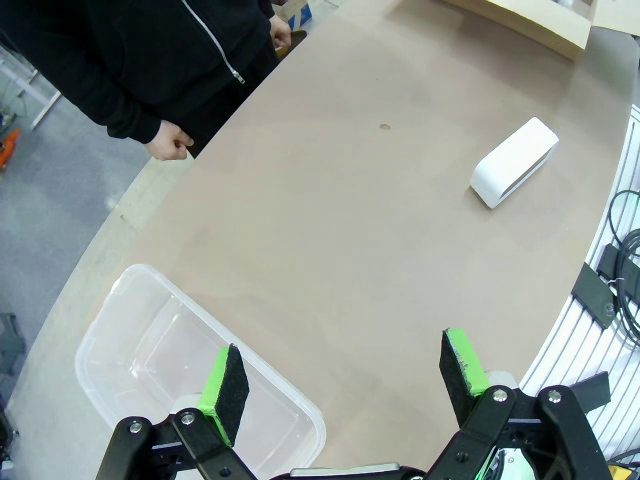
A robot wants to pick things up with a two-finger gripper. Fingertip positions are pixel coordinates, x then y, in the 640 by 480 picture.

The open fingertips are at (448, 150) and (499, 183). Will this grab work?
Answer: No

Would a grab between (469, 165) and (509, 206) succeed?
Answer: No

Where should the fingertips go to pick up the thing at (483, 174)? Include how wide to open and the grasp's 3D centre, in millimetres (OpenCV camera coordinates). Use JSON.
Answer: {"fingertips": [[495, 143], [534, 181]], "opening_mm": 75, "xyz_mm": [264, -111, 429]}

